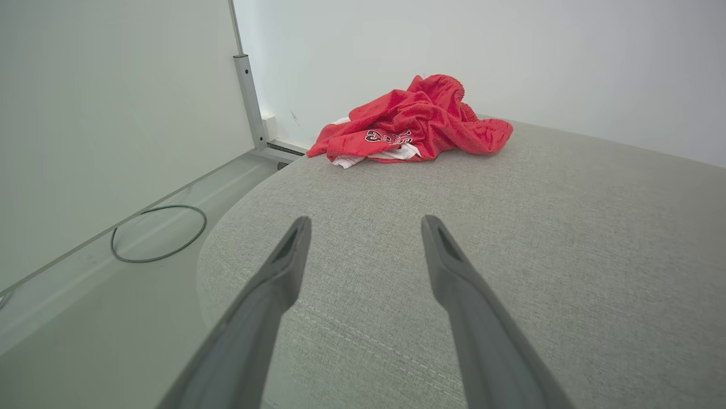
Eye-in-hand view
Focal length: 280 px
Please determine whether the surface at column 265, row 169 is closer to the camera than the surface at column 573, row 16. Return a boolean. Answer: False
How far into the scene is the surface at column 129, row 157, counting from the camera? No need to be exact. Answer: 64cm.
Would you say the surface at column 420, row 366 lies more than 7.3cm from where the camera is? Return a boolean. Answer: True
What's farther from the viewpoint: the surface at column 364, row 37 or the surface at column 606, row 167? Answer: The surface at column 364, row 37.
